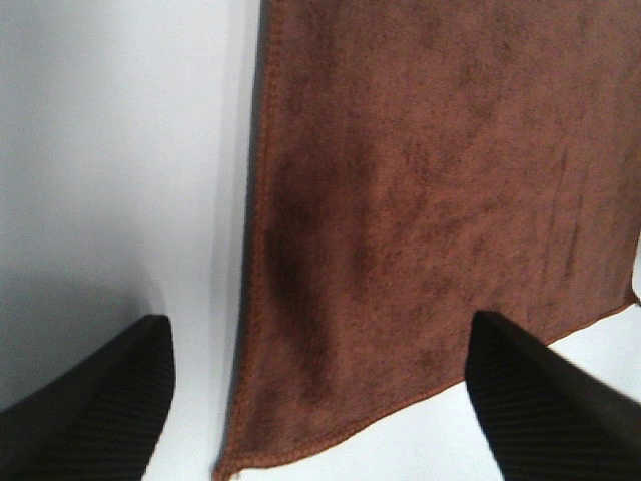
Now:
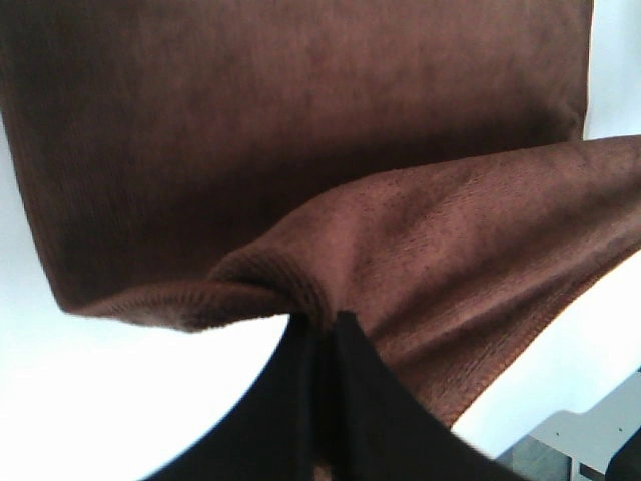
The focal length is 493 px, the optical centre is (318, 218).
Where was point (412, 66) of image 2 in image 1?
[525, 210]
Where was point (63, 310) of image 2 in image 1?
[210, 475]
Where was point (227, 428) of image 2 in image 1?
on the gripper
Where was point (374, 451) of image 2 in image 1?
on the gripper
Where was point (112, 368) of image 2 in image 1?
out of view
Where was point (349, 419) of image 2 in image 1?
on the gripper
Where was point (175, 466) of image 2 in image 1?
on the gripper
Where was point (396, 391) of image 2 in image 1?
on the gripper
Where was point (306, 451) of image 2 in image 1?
on the gripper
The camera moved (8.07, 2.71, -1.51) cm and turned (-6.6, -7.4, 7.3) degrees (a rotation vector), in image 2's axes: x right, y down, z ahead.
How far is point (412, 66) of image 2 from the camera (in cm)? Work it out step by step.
Match in image 1: (525, 210)
Lens distortion: small
Without the rotation = (525, 210) rotated by (6.6, 7.4, -7.3) degrees = (601, 118)
Disparity in x = 601 - 412 = 189 px
Pixels from centre = 601 - 318 = 283 px
Depth = (focal length * move right - pixels from centre * move ahead) / disparity = (493 * 8.07 - 283 * (-1.51)) / 189 = (3978.51 - (-427.33)) / 189 = 4405.84 / 189 = 23.3 cm
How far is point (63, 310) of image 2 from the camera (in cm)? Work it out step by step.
Match in image 1: (210, 475)
Lens distortion: small
Without the rotation = (210, 475) rotated by (6.6, 7.4, -7.3) degrees = (307, 410)
Disparity in x = 307 - 63 = 244 px
Pixels from centre = 307 - 318 = -11 px
Depth = (focal length * move right - pixels from centre * move ahead) / disparity = (493 * 8.07 - (-11) * (-1.51)) / 244 = (3978.51 - 16.61) / 244 = 3961.9 / 244 = 16.2 cm
